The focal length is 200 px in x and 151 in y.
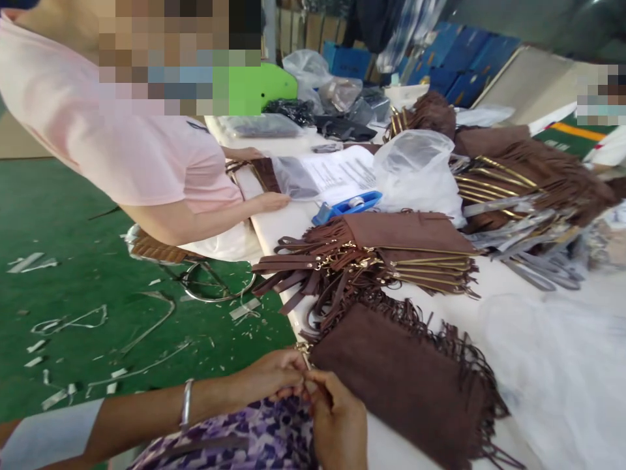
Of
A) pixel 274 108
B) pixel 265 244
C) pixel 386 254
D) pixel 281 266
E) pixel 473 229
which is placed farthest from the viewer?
pixel 274 108

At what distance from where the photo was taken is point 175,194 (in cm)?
38.2

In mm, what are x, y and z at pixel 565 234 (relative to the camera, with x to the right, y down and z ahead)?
(672, -4, 511)

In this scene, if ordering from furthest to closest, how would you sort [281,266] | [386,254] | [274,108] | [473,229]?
1. [274,108]
2. [473,229]
3. [281,266]
4. [386,254]

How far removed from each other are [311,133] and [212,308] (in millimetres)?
1324

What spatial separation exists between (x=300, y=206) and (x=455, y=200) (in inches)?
18.21

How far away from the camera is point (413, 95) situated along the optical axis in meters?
1.274

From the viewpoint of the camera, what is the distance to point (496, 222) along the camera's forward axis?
1.896ft

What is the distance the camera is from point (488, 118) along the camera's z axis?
3.319 ft

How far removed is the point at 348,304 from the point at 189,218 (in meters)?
0.388

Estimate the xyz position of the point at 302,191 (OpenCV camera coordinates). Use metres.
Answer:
(-0.033, -0.178, 0.642)

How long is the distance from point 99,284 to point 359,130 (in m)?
1.764

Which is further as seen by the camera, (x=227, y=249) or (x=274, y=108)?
(x=274, y=108)

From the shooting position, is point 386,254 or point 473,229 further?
point 473,229

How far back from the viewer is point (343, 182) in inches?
28.40

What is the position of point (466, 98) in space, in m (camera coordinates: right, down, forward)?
(2.142, -2.530, 2.787)

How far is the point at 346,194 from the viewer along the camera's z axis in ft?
2.319

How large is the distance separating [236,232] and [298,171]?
0.337 m

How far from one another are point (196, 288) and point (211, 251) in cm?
69.6

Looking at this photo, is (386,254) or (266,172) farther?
(266,172)

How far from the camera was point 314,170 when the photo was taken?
2.561ft

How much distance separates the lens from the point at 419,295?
0.481 m

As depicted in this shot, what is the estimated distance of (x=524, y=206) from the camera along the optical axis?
51.1cm
